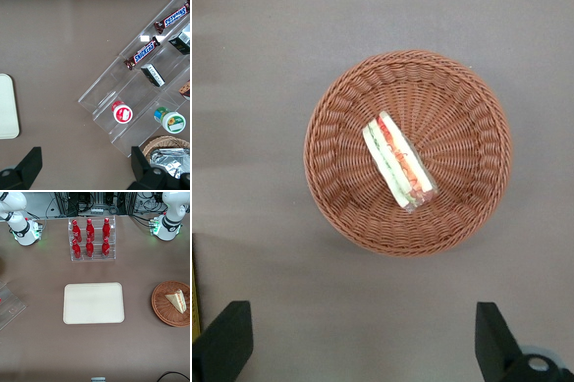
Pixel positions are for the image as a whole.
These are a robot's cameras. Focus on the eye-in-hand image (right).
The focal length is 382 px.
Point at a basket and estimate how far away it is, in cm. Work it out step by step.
Location: (471, 92)
Opposite edges: (333, 227), (481, 80)
Size in the image = sqrt((481 - 333)**2 + (227 - 80)**2) = 209 px
Actual size ~ 29.3 cm
Depth = focal length * actual size / size in the image = 382 * 29.3 / 209 = 53.6 cm
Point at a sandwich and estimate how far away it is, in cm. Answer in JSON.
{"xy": [397, 162], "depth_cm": 49.6}
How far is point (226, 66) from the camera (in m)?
0.570
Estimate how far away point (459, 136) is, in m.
0.572
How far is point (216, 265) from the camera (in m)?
0.633
